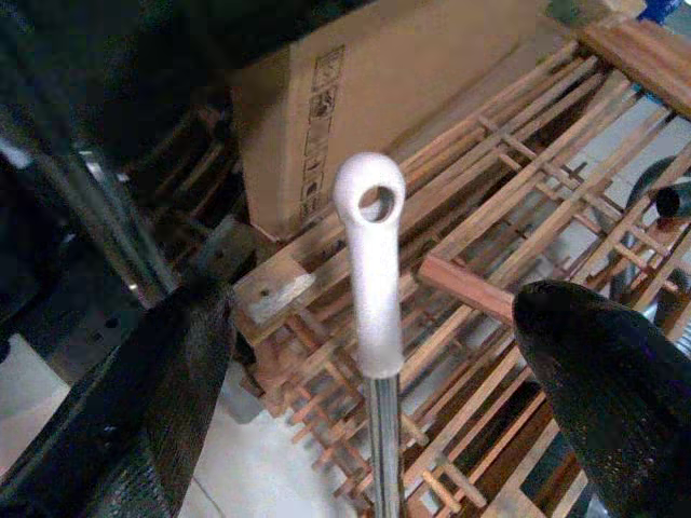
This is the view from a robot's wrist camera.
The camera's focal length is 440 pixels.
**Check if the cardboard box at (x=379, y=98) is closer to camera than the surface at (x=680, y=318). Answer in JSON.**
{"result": true}

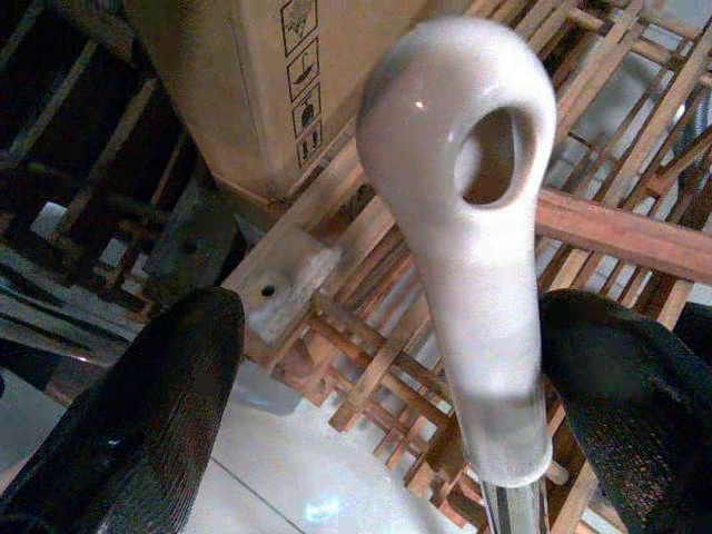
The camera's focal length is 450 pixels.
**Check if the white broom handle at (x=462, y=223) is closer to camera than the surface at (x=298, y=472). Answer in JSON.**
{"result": true}

